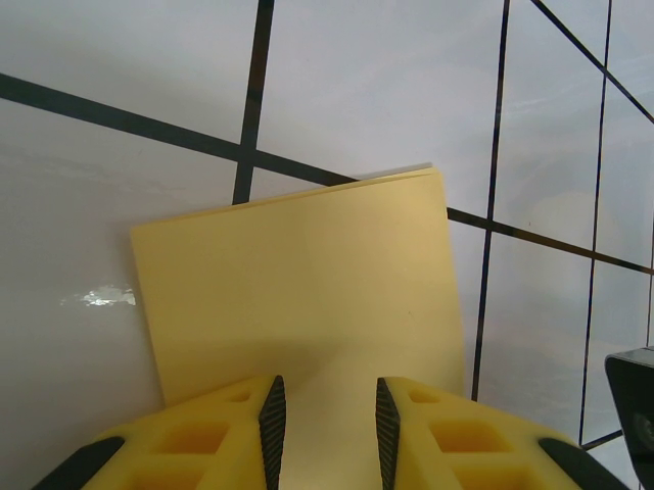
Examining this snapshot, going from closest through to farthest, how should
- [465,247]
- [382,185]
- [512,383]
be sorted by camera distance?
[382,185]
[465,247]
[512,383]

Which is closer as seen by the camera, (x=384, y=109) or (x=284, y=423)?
(x=284, y=423)

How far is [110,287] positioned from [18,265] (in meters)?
0.015

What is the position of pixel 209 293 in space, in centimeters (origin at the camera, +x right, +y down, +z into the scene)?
(-2.5, 1.0, 8.6)

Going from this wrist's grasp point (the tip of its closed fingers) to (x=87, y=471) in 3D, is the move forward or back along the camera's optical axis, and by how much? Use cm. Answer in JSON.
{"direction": "back", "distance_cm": 3.8}

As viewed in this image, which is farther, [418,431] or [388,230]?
[388,230]

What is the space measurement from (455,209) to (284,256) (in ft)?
0.227

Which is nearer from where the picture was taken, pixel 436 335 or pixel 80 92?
pixel 80 92

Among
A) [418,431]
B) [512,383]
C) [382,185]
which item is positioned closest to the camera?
[418,431]

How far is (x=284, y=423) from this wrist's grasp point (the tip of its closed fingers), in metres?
0.013

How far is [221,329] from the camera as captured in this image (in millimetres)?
88

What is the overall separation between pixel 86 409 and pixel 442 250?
4.20 inches

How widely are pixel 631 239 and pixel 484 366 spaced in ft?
0.544

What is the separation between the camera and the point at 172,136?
3.20 inches

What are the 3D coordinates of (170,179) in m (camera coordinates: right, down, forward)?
(-0.031, -0.014, 0.081)

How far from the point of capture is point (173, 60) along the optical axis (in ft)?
0.266

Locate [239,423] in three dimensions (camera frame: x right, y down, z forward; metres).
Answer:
(-0.015, 0.030, 0.069)

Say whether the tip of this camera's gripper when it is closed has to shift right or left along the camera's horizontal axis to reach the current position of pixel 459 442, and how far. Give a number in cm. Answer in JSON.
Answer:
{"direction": "right", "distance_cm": 2.3}

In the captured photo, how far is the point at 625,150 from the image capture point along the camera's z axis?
23.7 cm

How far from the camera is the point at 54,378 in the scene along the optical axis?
0.070m

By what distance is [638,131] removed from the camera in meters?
0.249

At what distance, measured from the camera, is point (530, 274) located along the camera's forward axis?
17.0 cm

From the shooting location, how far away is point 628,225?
0.796ft

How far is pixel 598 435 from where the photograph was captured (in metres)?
0.218

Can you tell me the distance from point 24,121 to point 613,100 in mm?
272

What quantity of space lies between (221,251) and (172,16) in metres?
0.049

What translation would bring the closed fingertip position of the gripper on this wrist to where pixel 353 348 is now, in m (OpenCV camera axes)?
(0.006, -0.006, 0.017)
